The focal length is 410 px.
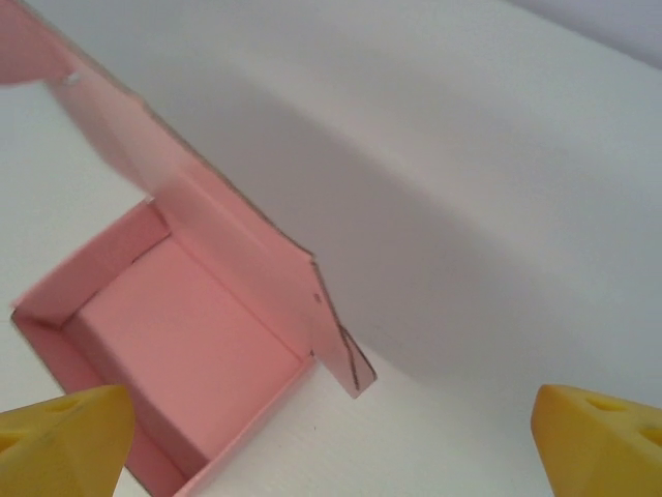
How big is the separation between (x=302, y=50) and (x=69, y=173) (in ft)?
0.764

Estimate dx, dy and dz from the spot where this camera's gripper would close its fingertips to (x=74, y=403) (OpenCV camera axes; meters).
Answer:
(-0.053, -0.005, -0.013)

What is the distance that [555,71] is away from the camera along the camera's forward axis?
15.04 inches

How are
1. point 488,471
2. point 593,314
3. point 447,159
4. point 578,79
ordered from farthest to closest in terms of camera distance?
point 578,79, point 447,159, point 593,314, point 488,471

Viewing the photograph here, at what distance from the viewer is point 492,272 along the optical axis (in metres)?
0.295

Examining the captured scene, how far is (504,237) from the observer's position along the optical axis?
307 mm

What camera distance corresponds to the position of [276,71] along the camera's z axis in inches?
14.70

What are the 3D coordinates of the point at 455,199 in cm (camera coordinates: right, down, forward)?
(9.7, -3.9, 32.0)

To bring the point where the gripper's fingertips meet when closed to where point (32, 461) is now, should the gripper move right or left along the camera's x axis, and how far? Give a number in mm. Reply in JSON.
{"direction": "left", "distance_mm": 49}

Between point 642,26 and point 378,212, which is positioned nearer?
point 378,212

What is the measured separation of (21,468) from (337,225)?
0.257m

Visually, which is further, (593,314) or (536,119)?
(536,119)

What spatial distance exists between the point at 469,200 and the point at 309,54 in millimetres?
206

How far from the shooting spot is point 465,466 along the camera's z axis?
0.242 m

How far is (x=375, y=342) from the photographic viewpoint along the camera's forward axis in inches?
10.70

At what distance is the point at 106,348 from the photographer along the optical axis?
0.265 m

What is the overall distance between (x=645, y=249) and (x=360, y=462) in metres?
0.265

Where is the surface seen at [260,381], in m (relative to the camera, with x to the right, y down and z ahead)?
(-0.047, 0.086, 0.259)

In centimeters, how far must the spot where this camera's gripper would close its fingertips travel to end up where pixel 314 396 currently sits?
17.4

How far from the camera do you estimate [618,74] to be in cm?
38.3

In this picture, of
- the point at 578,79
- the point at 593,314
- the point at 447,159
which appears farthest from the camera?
the point at 578,79

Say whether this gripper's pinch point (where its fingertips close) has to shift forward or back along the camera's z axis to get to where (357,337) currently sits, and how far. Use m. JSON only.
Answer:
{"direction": "forward", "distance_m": 0.180}

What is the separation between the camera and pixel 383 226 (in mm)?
309

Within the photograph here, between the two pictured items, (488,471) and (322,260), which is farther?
(322,260)

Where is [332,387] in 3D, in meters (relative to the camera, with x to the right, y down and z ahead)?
(0.000, 0.090, 0.259)

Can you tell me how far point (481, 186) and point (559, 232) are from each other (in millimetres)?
68
